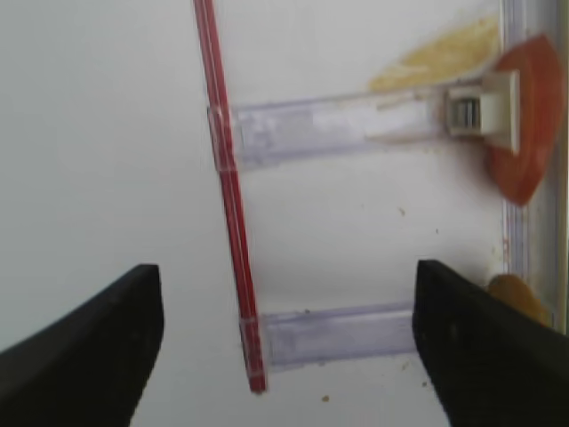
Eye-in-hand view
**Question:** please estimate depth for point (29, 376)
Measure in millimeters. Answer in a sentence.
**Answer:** Measured from the camera, point (29, 376) is 66 mm away.

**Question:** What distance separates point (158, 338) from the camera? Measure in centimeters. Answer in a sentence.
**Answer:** Seen from the camera, point (158, 338) lies at a depth of 11.7 cm.

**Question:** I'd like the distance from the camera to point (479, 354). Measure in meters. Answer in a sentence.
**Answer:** Point (479, 354) is at a depth of 0.085 m.

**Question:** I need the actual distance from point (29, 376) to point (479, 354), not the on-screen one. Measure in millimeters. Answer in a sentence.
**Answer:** A string stretched from point (29, 376) to point (479, 354) would measure 78 mm.

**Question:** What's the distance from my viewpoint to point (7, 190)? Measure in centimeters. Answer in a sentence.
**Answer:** Point (7, 190) sits 26.4 cm from the camera.

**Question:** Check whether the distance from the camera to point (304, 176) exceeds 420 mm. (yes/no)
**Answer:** No.

